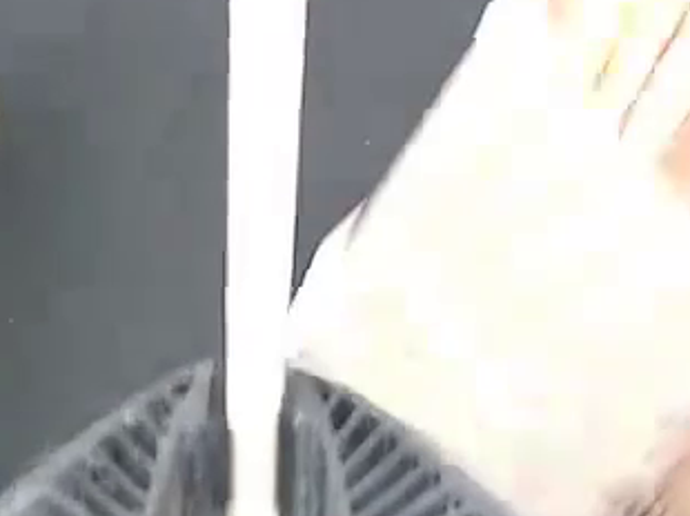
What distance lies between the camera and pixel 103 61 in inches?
12.66

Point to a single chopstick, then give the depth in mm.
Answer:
(268, 50), 112 mm

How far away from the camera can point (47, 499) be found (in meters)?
0.10

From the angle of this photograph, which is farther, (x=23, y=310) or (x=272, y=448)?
(x=23, y=310)

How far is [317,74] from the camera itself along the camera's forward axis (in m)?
0.34

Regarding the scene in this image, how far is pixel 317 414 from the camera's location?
0.12m

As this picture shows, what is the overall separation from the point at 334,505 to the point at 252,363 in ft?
0.08

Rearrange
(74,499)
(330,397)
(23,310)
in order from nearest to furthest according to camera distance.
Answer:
(74,499), (330,397), (23,310)

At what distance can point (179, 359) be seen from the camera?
11.78 inches

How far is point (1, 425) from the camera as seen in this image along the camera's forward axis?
0.926 feet

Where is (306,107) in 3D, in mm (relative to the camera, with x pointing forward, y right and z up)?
(335, -13, 50)

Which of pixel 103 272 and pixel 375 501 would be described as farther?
pixel 103 272

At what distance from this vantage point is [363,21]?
35.1cm

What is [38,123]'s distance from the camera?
0.31 m

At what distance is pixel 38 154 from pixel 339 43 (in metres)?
0.11

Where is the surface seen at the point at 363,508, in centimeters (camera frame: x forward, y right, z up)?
(10.6, 0.2, -2.6)

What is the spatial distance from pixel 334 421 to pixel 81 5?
0.24 m

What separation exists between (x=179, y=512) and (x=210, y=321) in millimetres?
201
